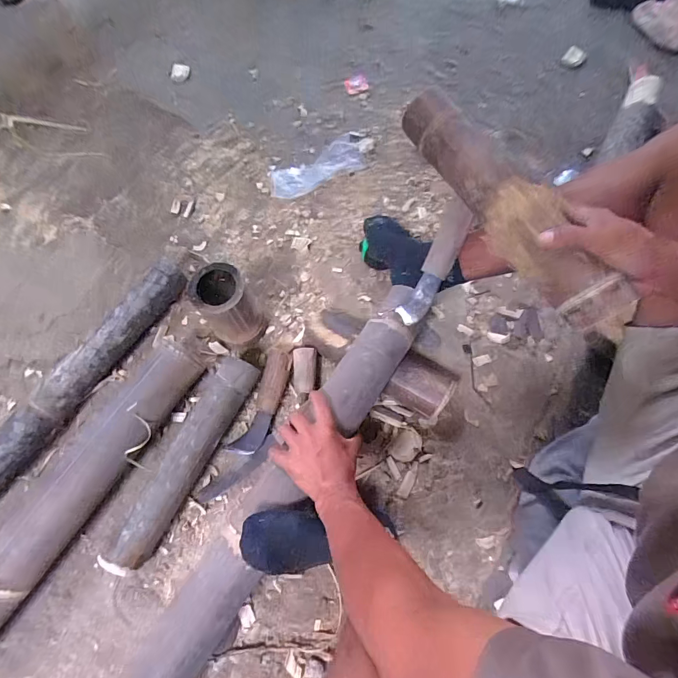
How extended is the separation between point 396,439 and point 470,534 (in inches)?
7.26

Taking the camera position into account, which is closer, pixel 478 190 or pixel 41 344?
pixel 478 190

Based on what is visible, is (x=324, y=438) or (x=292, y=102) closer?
(x=324, y=438)

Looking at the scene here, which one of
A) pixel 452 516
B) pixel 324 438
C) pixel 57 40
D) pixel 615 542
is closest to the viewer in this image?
pixel 615 542

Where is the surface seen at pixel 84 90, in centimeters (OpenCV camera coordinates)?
(-65.9, -64.2, 98.2)

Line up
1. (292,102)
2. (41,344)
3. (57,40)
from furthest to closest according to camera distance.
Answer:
(57,40) > (292,102) > (41,344)

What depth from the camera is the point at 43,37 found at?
1.110 meters

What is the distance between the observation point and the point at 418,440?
0.654 m

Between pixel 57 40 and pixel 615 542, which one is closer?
pixel 615 542

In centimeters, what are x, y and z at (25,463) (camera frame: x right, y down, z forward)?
(-53.9, 21.5, 64.2)

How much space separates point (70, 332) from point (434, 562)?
2.642ft

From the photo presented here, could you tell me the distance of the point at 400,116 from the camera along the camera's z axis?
2.990 feet

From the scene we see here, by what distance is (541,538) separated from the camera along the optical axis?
0.524 m

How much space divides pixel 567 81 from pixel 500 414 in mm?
837

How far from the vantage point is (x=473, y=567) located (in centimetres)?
57.8

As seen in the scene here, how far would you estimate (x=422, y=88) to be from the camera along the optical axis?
0.974m

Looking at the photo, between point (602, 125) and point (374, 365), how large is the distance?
801 millimetres

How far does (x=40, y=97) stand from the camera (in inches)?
41.70

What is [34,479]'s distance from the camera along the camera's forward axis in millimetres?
652

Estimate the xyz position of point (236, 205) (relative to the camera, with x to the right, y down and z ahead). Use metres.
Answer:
(-0.232, -0.301, 0.852)

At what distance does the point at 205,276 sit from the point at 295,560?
1.472 ft

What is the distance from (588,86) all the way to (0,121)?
1.433m

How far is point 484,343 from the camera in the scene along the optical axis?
0.713m
